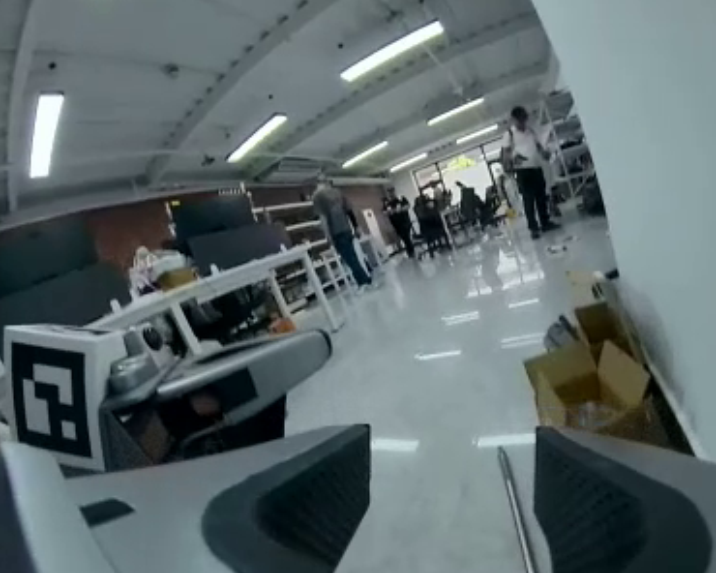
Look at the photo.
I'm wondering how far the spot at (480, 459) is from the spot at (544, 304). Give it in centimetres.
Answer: 106 centimetres
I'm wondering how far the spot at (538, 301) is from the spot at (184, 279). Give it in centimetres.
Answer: 209 centimetres
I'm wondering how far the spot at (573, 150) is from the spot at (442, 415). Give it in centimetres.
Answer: 465 centimetres
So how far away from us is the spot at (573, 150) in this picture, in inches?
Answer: 135 inches
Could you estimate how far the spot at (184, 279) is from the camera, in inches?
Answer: 69 inches
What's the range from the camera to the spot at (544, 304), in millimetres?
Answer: 1384 millimetres
